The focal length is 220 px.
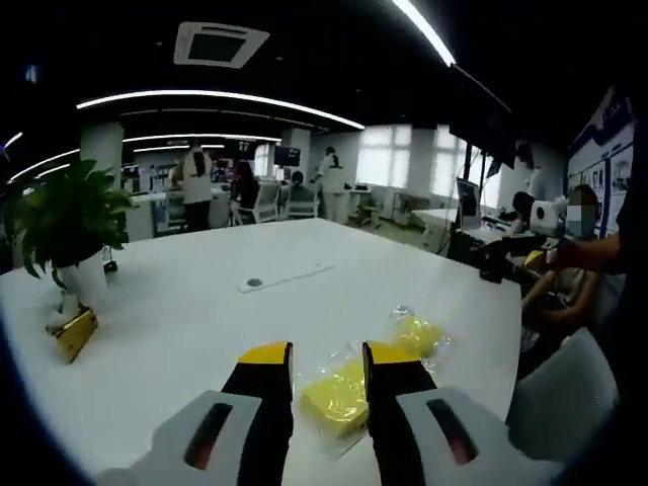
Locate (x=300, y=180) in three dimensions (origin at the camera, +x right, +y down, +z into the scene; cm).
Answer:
(-40.6, -92.1, 303.8)

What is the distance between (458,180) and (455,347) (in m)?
0.745

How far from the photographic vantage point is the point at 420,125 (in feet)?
13.828

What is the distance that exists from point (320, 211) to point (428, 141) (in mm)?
3063

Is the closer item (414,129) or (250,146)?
(250,146)

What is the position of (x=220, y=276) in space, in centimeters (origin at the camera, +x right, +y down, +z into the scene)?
(-28.6, 8.9, 51.5)

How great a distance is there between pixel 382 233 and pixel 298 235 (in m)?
3.406

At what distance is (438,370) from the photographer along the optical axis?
0.269m

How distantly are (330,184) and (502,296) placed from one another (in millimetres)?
3371

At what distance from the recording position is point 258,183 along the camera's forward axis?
2.508m

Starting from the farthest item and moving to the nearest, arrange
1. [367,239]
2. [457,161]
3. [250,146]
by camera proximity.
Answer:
[457,161], [250,146], [367,239]

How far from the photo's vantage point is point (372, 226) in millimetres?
4675

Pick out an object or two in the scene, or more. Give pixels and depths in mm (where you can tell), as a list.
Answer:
- small gold box (73,332)
- square yellow block (339,397): 197 mm
- white table (203,304): 391 mm

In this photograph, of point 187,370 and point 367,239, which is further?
point 367,239

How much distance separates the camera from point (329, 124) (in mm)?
5694

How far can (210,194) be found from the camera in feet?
7.567

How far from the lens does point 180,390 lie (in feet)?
0.620

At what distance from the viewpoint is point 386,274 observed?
24.31 inches
